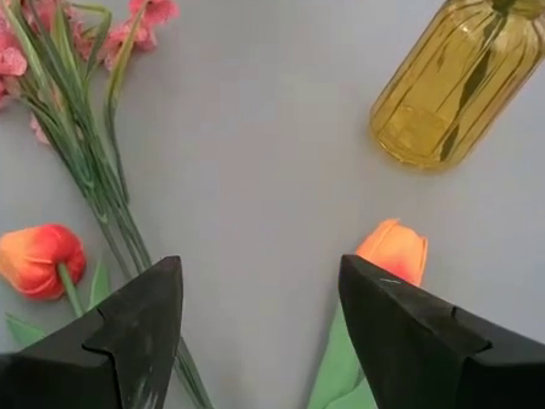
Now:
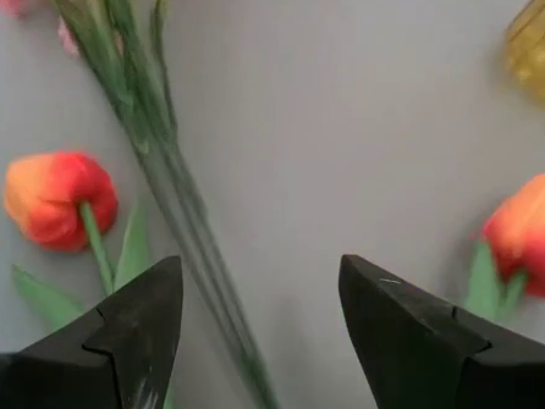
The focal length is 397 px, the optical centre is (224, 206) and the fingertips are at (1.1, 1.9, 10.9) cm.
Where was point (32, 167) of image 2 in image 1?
[19, 238]
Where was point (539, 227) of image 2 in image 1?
[380, 259]
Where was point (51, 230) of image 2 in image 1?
[37, 284]
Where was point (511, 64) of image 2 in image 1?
[374, 133]
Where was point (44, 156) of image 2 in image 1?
[28, 229]
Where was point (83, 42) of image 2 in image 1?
[53, 136]
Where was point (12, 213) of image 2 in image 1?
[5, 273]
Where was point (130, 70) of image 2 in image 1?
[90, 158]
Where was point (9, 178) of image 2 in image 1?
[0, 248]
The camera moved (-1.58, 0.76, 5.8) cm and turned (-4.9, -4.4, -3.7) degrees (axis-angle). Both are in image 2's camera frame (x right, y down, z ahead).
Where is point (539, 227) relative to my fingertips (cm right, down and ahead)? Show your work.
Same point in image 1: (380, 259)
Lens distortion: small
Corrected for the turn = (380, 259) rotated by (4.9, 4.4, 3.7) degrees = (412, 237)
Shift in x = 412 - 539 = -127 px
Pixels from centre = 412 - 224 = 188 px
Depth = (focal length · move right - pixels from centre · move ahead) / shift = (397 · (-1.58) - 188 · 5.8) / (-127) = (-627.26 - 1090.4) / (-127) = -1717.66 / (-127) = 13.5 cm
Right of the camera ≈ 10.9 cm
Down from the camera ≈ 0.7 cm
From the fingertips = (right, down, depth) - fingertips = (10.9, 0.7, 13.5) - (1.1, 1.9, 10.9) = (9.8, -1.2, 2.6) cm
Between the fingers? no
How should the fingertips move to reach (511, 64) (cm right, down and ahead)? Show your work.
Same point in image 1: (374, 133)
Lens distortion: small
Corrected for the turn = (374, 133) rotated by (4.9, 4.4, 3.7) degrees = (419, 106)
Shift in x = 419 - 511 = -92 px
Pixels from centre = 419 - 224 = 195 px
Depth = (focal length · move right - pixels from centre · move ahead) / shift = (397 · (-1.58) - 195 · 5.8) / (-92) = (-627.26 - 1131) / (-92) = -1758.26 / (-92) = 19.1 cm
Right of the camera ≈ 14.0 cm
Down from the camera ≈ -7.0 cm
From the fingertips = (right, down, depth) - fingertips = (14.0, -7.0, 19.1) - (1.1, 1.9, 10.9) = (12.9, -8.9, 8.2) cm
Between the fingers? no
